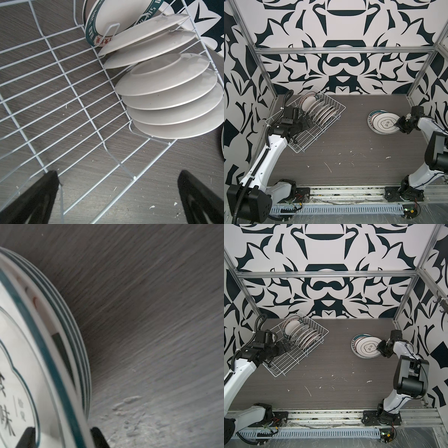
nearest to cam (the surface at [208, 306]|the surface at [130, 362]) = the surface at [208, 306]
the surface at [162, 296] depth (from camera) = 13.1 centimeters
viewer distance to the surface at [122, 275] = 13.3 centimeters
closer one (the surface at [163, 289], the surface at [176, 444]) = the surface at [163, 289]
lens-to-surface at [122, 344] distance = 14.5 centimeters
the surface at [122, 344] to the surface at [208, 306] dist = 5.7 centimeters
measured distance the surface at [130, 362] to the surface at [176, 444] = 6.4 centimeters
